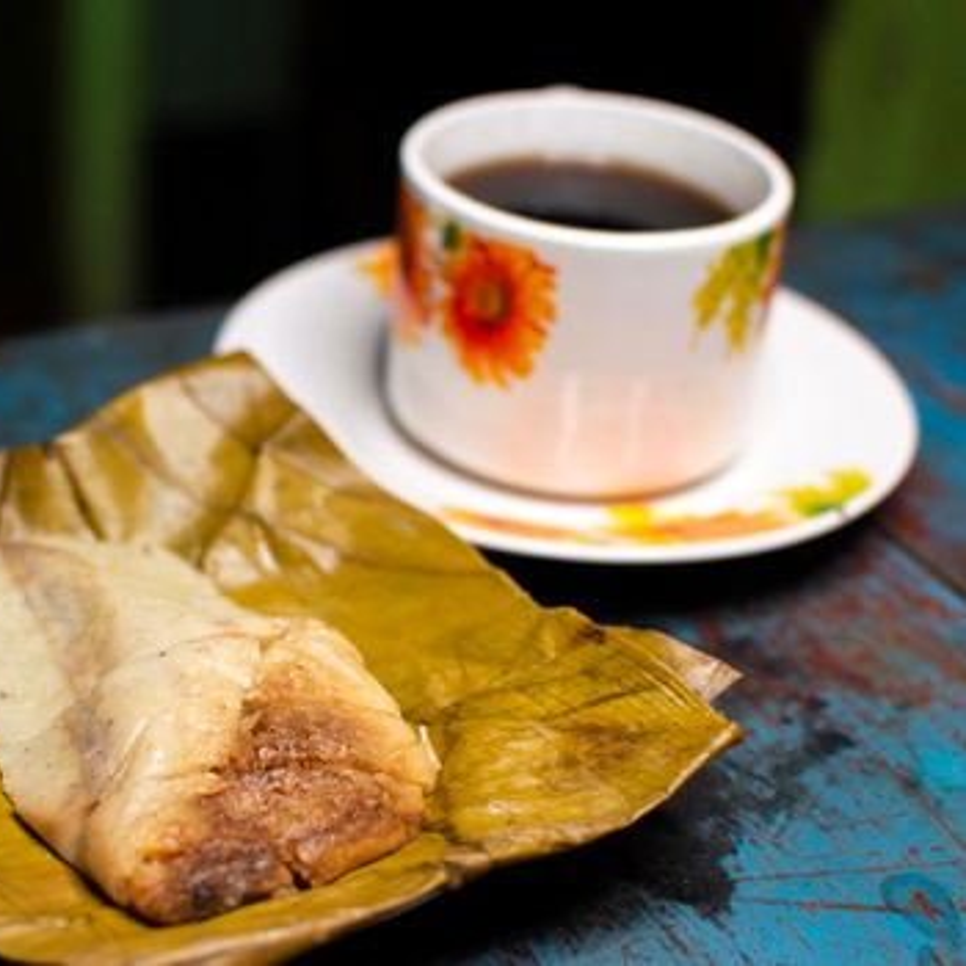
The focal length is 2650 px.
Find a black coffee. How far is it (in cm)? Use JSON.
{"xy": [592, 194], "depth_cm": 56.2}
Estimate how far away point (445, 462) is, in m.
0.544
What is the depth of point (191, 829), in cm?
42.2
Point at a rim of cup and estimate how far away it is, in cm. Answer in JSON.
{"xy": [614, 109], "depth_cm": 57.0}
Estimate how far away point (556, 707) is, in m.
0.458
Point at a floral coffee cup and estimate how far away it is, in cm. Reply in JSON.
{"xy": [580, 299], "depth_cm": 51.3}
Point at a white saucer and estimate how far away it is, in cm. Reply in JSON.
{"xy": [718, 517], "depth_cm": 52.5}
